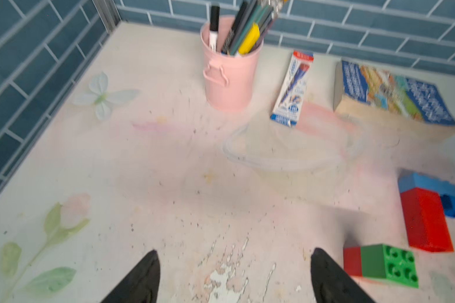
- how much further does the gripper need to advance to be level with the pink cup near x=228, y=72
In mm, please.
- Approx. 254 millimeters.
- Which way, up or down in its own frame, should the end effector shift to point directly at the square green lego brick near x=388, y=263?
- Shift down.
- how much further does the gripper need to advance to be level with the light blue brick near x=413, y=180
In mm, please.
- Approx. 179 millimeters.
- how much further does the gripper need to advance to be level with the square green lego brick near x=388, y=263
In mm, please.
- Approx. 65 millimeters.
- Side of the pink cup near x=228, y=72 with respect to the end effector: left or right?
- I'd say left.
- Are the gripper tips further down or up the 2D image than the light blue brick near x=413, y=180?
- The gripper tips are further down in the 2D image.
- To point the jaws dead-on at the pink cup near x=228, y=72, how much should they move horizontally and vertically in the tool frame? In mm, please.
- The alignment correction needed for the pink cup near x=228, y=72 in the end effector's frame is 10 millimeters to the left and 38 millimeters up.
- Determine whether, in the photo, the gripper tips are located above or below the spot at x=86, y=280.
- The gripper tips appear above the spot at x=86, y=280 in the photo.
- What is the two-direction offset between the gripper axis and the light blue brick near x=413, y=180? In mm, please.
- Move the gripper 273 millimeters to the right and 99 millimeters down.
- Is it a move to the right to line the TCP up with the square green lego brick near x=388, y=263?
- yes
